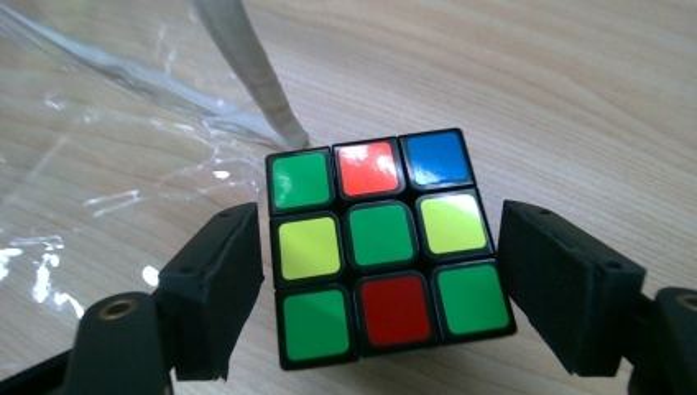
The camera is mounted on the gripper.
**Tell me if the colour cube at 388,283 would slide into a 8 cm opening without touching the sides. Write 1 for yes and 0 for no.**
1

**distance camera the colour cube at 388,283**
8.6 cm.

